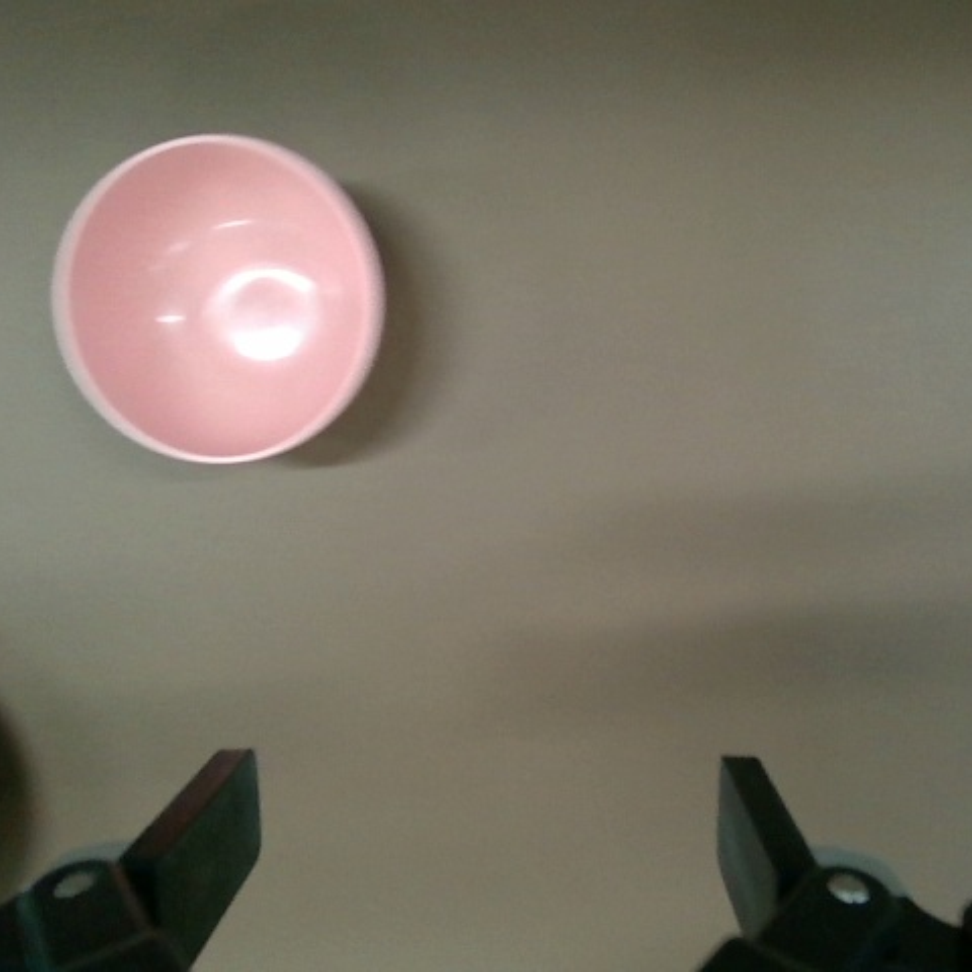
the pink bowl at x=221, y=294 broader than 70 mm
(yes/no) Yes.
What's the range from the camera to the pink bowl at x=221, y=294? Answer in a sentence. Its depth is about 371 mm.
